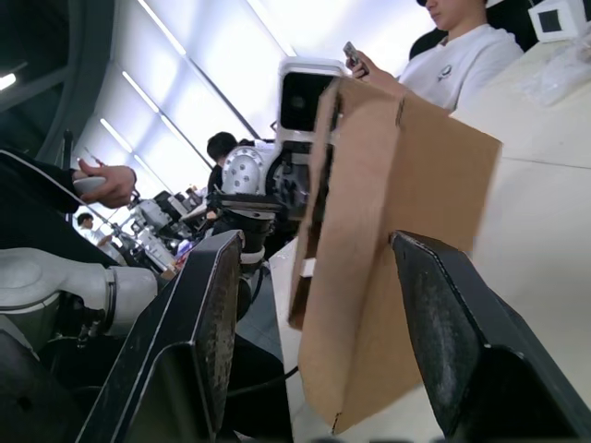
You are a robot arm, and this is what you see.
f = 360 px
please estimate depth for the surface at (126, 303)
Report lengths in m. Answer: Roughly 0.357 meters from the viewpoint.
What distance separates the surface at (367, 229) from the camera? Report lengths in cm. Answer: The depth is 10.2 centimeters.
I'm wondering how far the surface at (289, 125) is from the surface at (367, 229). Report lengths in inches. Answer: The distance is about 6.6 inches.
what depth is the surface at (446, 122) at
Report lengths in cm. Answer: Around 10.5 centimeters.
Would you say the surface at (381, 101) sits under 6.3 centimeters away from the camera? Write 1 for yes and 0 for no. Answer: 0
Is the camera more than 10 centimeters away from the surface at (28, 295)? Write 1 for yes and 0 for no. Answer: 1
